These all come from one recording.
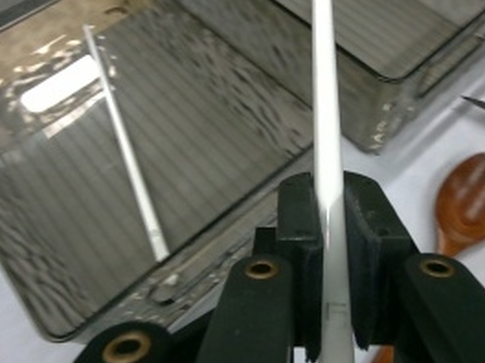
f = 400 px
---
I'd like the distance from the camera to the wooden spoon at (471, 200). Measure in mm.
227 millimeters
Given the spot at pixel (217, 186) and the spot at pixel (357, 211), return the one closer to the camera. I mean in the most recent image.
The spot at pixel (357, 211)
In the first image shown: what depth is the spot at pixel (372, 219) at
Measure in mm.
81 millimeters
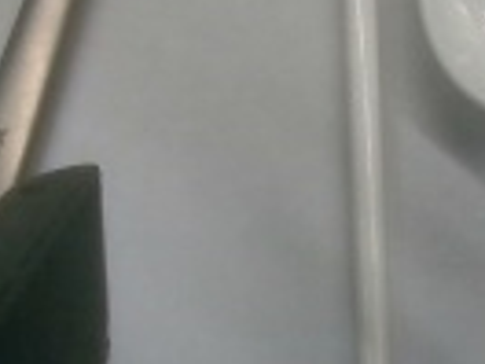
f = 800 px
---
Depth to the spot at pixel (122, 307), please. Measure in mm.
165 millimeters
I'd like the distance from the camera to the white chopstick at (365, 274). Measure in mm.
164 millimeters
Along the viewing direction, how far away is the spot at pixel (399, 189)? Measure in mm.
167 millimeters
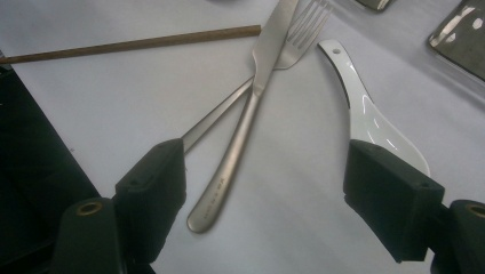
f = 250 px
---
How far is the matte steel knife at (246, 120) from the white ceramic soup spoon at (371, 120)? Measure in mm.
88 millimeters
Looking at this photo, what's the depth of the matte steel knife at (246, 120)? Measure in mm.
185 millimeters
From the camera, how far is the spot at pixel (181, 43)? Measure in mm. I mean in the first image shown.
293 millimeters
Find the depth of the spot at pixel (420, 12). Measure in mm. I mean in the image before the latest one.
163 millimeters
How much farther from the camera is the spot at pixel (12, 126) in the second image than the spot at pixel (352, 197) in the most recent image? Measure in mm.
77 millimeters
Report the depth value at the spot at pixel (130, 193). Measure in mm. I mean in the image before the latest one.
169 millimeters
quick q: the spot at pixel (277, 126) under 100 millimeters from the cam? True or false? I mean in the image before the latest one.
False
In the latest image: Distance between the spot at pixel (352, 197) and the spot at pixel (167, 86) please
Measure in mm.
164 millimeters
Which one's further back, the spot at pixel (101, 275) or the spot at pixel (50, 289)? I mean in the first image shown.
The spot at pixel (101, 275)
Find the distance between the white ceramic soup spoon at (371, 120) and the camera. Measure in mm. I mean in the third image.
173 millimeters
